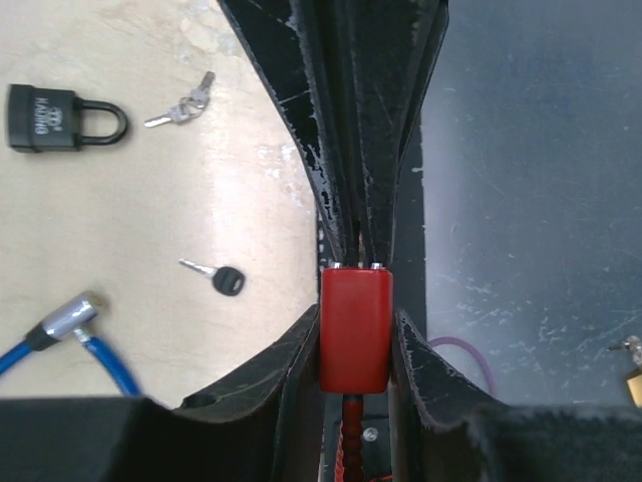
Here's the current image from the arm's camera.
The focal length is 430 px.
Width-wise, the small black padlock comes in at 2.1 in.
